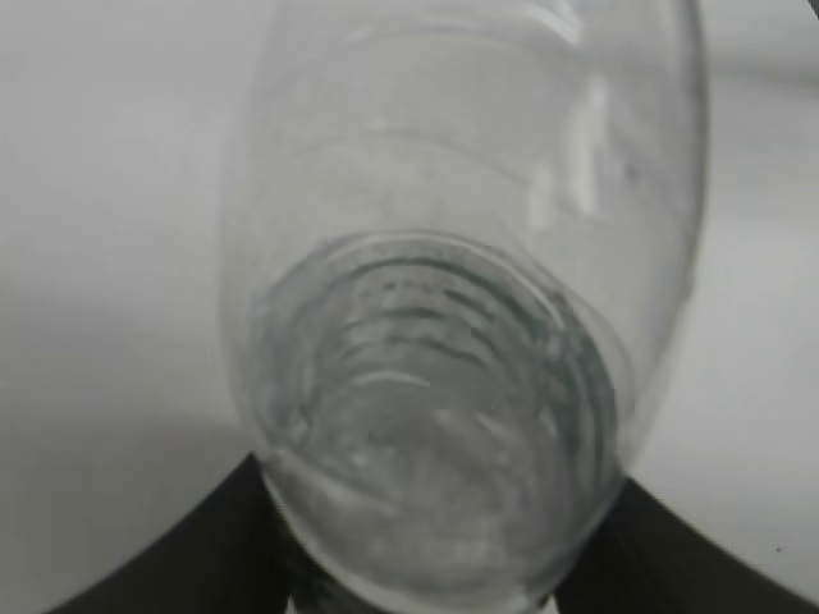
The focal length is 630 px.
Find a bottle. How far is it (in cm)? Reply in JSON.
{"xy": [447, 319], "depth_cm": 20.3}
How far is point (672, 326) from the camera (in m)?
0.218
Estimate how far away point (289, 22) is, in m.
0.349
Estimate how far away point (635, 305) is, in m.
0.234
